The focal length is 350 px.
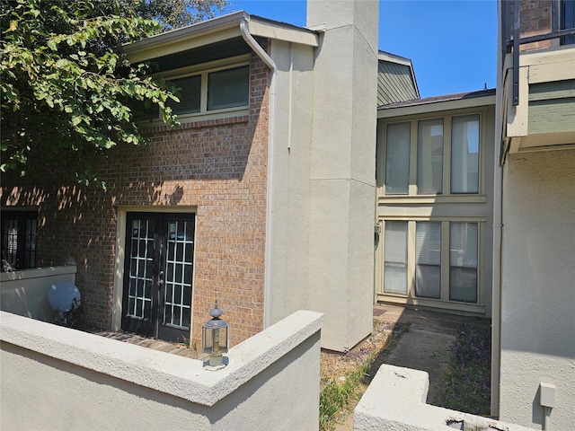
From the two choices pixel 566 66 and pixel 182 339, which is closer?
pixel 566 66

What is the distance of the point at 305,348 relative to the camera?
3.29 metres

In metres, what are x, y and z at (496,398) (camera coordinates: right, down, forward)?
(2.27, 1.98, 3.81)

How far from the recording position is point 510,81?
2.57 meters

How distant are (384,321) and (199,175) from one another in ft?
17.3

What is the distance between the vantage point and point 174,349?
5652 mm

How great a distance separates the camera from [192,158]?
5824mm

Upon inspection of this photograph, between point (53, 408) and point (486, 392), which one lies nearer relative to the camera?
point (53, 408)

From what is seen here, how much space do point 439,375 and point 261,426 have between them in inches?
147

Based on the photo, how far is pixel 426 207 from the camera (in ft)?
29.9

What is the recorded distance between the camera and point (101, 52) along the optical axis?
5836 mm

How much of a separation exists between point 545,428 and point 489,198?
617 cm

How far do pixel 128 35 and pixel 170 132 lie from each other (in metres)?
1.55

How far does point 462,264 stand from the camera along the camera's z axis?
8.70 m

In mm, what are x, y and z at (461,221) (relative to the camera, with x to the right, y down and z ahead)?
(4299, 144, 8695)

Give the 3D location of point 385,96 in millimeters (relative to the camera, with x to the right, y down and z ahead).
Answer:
(2907, -3517, 10391)

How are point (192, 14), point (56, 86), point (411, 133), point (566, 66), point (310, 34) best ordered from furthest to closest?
point (192, 14) → point (411, 133) → point (310, 34) → point (56, 86) → point (566, 66)

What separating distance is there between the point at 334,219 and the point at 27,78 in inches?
190

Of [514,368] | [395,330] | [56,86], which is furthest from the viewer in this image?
[395,330]

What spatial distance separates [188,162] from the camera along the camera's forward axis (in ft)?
19.2

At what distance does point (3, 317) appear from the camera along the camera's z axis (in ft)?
10.9

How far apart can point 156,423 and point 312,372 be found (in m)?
1.63

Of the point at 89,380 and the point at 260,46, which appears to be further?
the point at 260,46
